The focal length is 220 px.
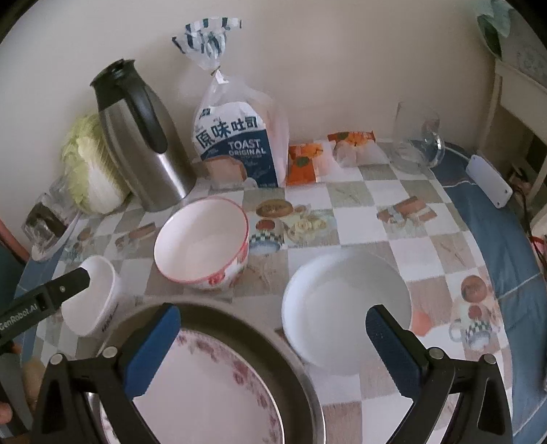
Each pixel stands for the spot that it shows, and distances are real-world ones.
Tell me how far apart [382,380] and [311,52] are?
1.596 feet

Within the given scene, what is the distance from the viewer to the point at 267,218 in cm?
31.6

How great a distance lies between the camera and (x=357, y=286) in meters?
0.200

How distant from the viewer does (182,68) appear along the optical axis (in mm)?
325

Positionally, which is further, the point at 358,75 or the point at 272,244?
the point at 358,75

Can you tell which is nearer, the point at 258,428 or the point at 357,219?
the point at 258,428

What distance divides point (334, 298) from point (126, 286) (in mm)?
288

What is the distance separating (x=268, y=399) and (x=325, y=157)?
322mm

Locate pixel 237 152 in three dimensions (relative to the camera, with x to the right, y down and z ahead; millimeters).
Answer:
(-50, -99, 306)

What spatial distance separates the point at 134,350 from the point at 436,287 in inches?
11.42

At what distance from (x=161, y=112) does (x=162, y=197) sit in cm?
14.9

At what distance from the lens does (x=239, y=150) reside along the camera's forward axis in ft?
0.994

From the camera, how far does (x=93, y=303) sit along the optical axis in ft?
0.770

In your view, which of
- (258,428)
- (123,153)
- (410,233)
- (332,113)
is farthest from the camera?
(332,113)

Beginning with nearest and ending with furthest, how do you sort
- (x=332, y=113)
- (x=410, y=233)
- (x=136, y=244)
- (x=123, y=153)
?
(x=410, y=233), (x=123, y=153), (x=136, y=244), (x=332, y=113)

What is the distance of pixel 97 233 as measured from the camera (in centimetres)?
36.2

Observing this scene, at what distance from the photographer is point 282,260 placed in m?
0.268

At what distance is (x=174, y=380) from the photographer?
15.9 centimetres

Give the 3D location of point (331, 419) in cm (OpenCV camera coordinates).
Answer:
(5.5, 18.1, 14.1)

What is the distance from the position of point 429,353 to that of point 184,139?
511 mm

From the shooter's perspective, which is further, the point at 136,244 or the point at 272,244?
the point at 136,244

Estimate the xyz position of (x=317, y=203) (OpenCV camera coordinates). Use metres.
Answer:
(0.064, -0.027, 0.322)

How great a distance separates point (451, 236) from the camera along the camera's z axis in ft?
0.812
